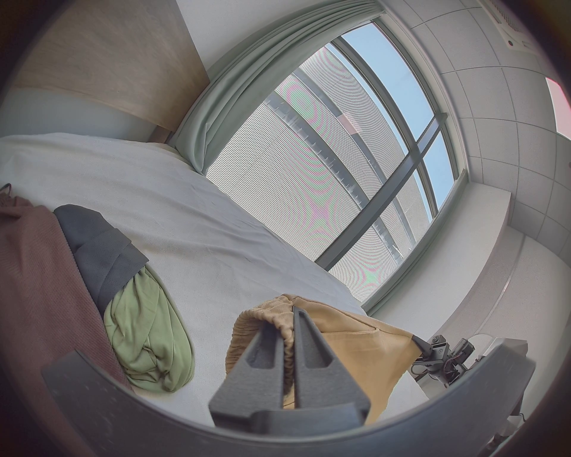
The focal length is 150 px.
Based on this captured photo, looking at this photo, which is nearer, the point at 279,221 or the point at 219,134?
the point at 219,134

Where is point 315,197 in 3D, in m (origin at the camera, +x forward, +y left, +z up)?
(1.249, -0.246, 0.264)

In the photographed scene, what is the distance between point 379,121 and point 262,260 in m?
1.588

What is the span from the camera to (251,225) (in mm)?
834

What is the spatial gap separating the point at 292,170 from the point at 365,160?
28.25 inches

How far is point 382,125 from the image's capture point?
1134mm

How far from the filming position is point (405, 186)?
133.5cm

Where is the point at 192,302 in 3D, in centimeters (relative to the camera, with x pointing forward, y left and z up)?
(21.6, 15.4, -12.2)

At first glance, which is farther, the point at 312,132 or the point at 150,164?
the point at 312,132

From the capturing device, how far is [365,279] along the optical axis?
1.618m

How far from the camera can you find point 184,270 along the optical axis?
253mm

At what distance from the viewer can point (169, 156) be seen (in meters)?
0.603

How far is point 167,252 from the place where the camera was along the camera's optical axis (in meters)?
0.248

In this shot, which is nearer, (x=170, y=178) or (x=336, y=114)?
(x=170, y=178)

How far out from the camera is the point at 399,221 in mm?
1456

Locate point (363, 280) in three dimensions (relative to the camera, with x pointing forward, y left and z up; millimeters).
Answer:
(1614, -909, -593)

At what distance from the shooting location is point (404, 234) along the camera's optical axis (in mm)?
1536

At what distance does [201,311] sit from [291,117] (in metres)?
1.223

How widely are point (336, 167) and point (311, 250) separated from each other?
0.794 metres

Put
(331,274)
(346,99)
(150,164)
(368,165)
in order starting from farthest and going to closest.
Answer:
(331,274), (368,165), (346,99), (150,164)

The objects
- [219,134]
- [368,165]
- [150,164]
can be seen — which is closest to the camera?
[150,164]

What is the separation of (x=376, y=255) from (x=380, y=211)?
1.676 ft

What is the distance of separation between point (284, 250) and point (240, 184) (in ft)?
1.840
